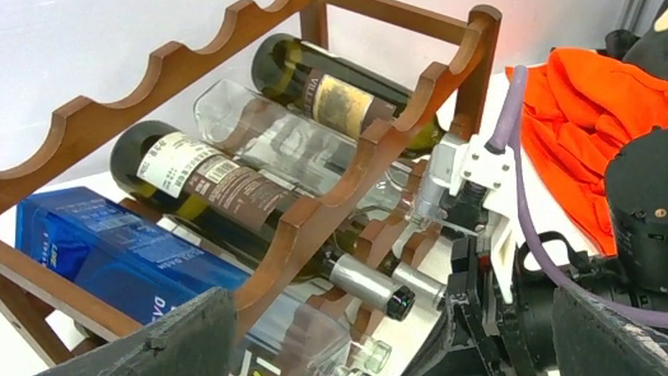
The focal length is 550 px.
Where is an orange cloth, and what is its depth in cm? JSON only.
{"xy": [598, 103], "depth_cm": 75.9}
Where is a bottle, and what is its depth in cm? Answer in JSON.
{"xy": [313, 82], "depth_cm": 57.1}
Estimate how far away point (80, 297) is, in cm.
30.8
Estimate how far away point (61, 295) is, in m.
0.308
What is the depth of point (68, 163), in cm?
40.5
